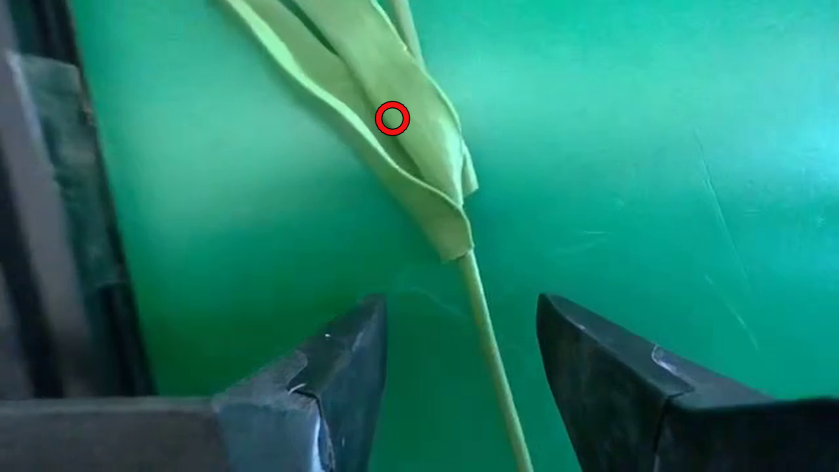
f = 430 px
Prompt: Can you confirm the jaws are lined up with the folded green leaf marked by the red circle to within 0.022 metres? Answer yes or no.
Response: no

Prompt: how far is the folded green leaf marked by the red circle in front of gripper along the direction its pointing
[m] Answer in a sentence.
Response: Ignoring sideways offset, the folded green leaf marked by the red circle is ahead of the fingertips along the gripper's axis by 0.014 metres.

